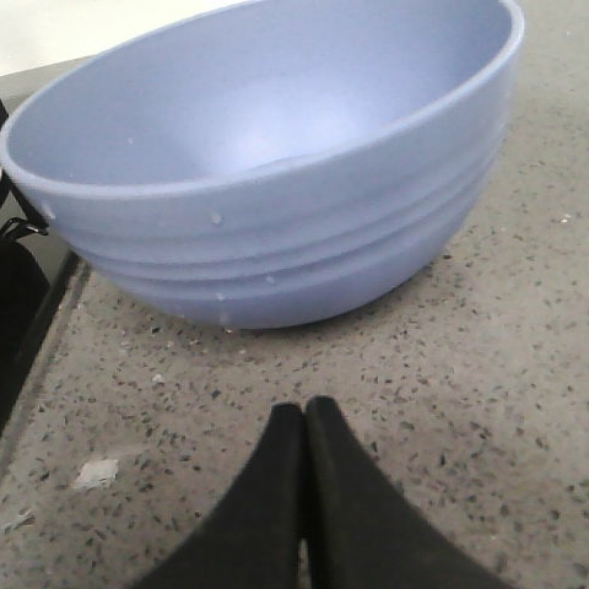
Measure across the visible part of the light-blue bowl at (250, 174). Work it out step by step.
Physical size: about 12.3 cm
Edges: (3, 163), (490, 163)
Size in pixels = 490 - 3 = 487 px
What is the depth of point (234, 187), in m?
0.12
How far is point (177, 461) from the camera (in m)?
0.16
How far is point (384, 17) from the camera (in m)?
0.22
